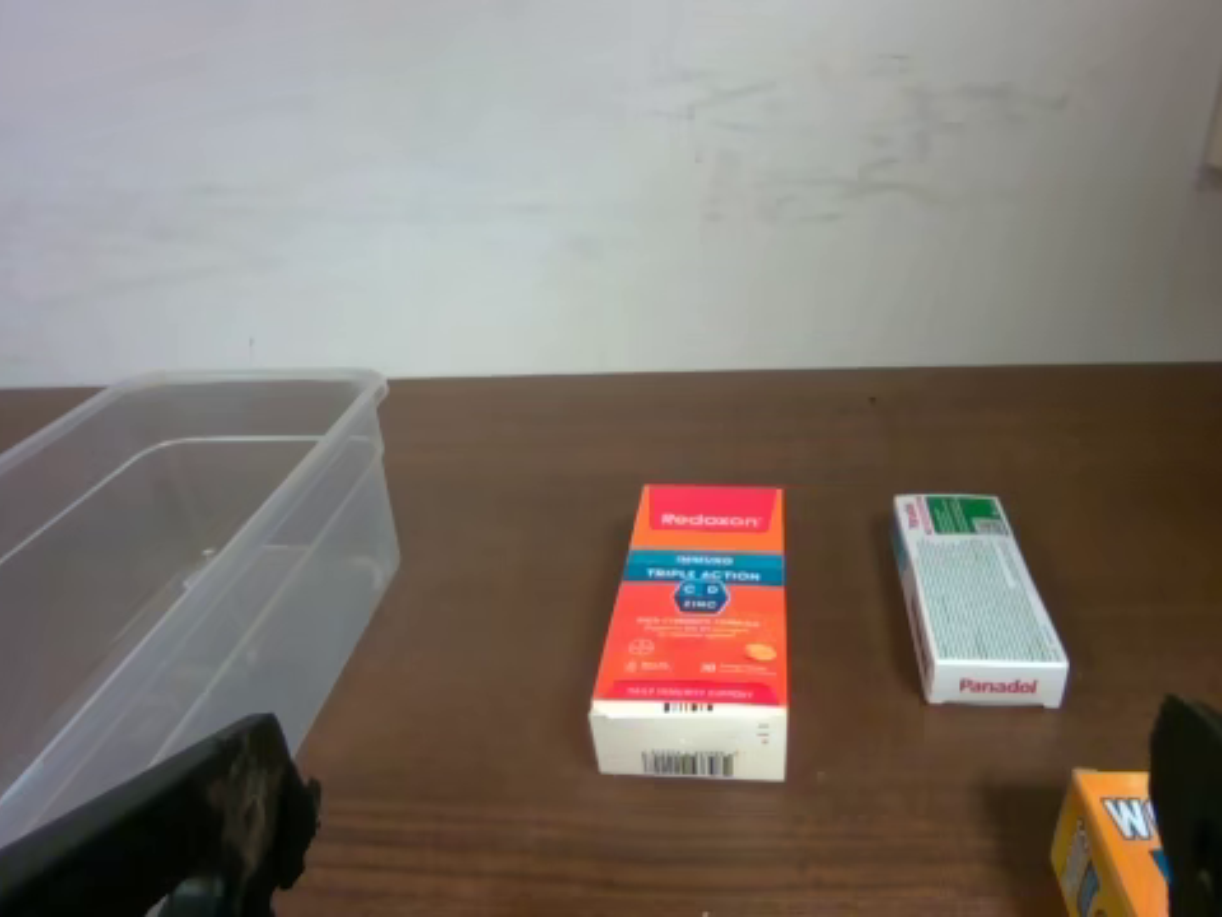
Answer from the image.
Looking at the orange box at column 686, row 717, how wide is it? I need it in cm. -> approx. 6.7 cm
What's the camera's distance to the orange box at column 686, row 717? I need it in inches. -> approx. 11.1 in
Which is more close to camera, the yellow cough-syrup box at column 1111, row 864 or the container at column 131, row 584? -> the yellow cough-syrup box
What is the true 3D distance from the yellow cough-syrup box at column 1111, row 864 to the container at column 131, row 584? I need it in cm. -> approx. 42.5 cm
